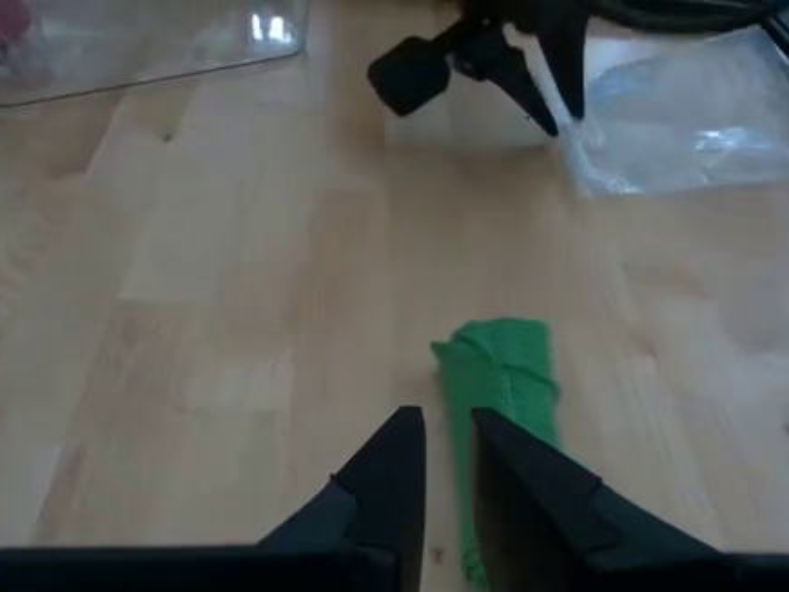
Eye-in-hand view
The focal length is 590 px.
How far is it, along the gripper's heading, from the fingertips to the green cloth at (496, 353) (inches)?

4.2

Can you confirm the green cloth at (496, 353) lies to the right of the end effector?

Yes.

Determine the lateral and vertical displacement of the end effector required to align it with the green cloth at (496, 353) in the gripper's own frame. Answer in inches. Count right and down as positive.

[1.1, 1.2]

